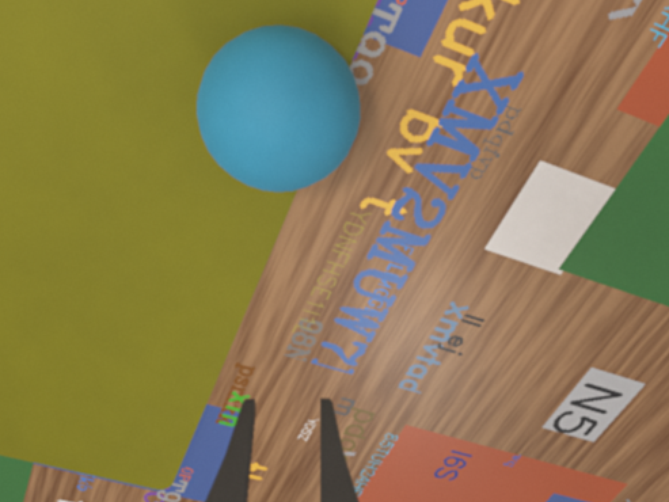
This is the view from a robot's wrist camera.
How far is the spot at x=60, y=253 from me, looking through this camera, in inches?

Around 12.8 inches.

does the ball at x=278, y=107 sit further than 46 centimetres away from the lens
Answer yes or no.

no

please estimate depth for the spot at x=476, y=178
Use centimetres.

The spot at x=476, y=178 sits about 31.1 centimetres away.

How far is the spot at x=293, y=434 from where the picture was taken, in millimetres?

Close to 398 millimetres.

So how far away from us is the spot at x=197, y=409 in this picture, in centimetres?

About 38.3 centimetres from the camera.

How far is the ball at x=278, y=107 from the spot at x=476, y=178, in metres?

Looks like 0.112 metres.

